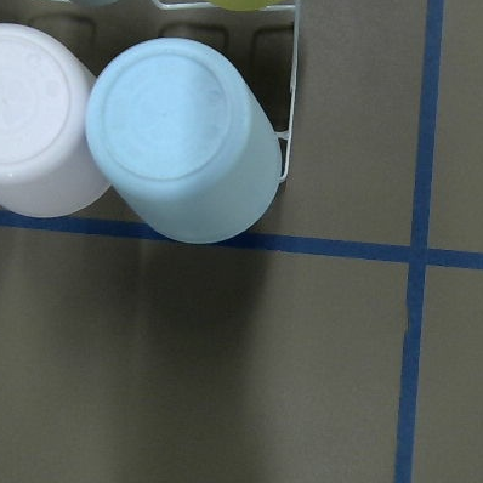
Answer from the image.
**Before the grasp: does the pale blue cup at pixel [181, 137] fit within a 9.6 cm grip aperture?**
Yes

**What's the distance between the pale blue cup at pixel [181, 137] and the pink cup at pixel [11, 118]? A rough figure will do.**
Approx. 6 cm

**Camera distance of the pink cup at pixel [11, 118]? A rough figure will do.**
Approx. 19 cm

